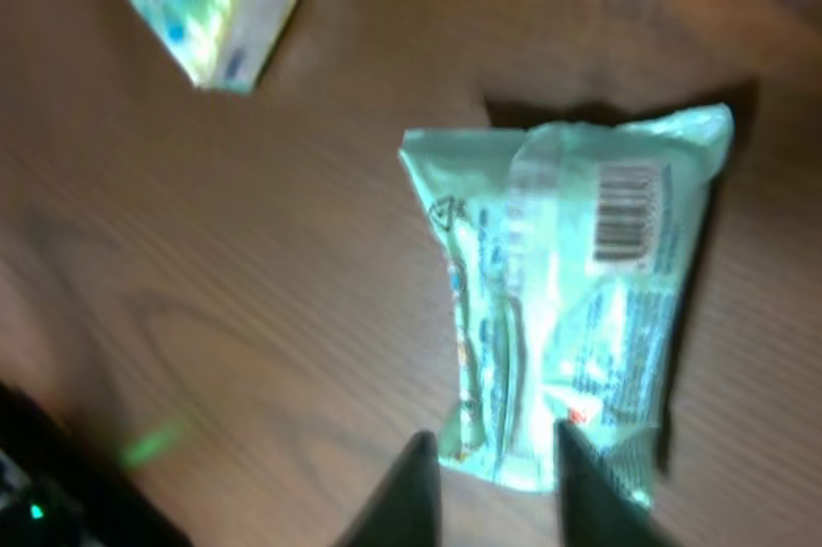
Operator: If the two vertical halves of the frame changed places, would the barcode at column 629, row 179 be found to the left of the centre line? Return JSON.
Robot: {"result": "yes"}
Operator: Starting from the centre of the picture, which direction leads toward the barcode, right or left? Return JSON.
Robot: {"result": "right"}
